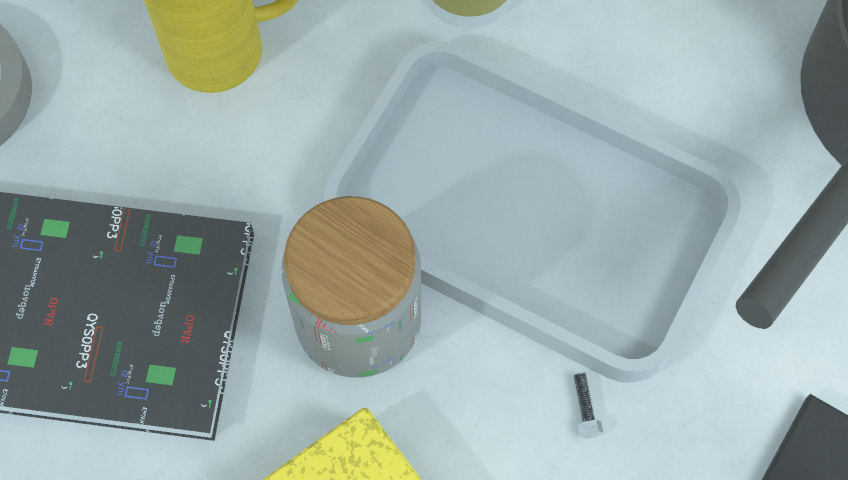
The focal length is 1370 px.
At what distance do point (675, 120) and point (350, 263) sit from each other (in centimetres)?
27.2

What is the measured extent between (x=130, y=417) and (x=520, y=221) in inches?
10.54

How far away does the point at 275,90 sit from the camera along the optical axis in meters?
0.903

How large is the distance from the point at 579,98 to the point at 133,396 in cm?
34.4

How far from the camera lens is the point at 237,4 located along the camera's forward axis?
0.830 metres

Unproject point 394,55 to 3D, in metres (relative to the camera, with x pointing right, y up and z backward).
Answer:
(-0.020, 0.123, -0.913)

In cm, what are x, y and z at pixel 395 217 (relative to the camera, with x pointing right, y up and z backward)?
(-1.6, 1.2, -75.0)

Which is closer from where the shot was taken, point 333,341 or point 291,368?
point 333,341

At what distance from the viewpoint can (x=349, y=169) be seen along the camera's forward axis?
861mm

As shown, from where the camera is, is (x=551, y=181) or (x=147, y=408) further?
(x=551, y=181)

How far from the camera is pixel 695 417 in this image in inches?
32.32

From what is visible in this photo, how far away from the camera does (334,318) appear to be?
2.405 ft

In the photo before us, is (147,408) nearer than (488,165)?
Yes

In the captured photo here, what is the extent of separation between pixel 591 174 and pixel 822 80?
155mm

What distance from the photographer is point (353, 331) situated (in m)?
0.745

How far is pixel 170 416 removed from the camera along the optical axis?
80.1 cm

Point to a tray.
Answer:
(542, 208)

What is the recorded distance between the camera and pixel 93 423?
2.684ft
